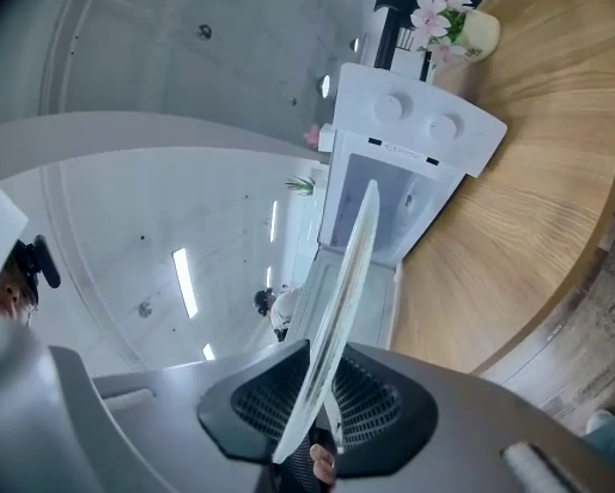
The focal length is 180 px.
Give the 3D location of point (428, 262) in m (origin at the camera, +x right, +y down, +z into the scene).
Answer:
(0.259, 0.033, 0.335)

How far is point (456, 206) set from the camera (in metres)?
0.27

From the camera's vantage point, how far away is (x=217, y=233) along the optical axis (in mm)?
3732

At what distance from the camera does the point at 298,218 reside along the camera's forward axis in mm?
5781

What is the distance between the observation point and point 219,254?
12.958 feet

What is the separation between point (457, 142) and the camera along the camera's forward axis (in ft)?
0.60

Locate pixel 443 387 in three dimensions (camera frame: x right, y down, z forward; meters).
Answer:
(0.048, 0.051, 0.044)

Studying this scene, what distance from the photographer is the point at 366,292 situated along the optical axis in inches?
17.83

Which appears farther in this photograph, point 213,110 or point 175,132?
point 213,110

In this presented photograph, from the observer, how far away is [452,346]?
7.23 inches

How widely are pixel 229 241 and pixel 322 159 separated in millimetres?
3441

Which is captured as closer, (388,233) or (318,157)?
(388,233)

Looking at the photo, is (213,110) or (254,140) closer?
(254,140)

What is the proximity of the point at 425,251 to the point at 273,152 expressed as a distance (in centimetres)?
254.7

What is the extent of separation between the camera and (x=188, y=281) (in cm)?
239.2

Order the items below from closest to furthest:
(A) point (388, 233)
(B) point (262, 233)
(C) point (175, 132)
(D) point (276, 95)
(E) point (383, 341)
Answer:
1. (E) point (383, 341)
2. (A) point (388, 233)
3. (C) point (175, 132)
4. (D) point (276, 95)
5. (B) point (262, 233)

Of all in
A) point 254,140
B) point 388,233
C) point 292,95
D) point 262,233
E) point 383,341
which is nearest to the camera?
point 383,341

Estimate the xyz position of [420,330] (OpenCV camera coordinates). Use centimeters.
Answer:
(21.1, 16.0, 28.1)

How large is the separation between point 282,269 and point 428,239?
6.16 m

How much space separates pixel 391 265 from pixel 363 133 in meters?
0.37

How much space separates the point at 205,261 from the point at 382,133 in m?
4.08

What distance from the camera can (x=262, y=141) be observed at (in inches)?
80.51

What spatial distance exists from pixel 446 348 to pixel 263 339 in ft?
20.93
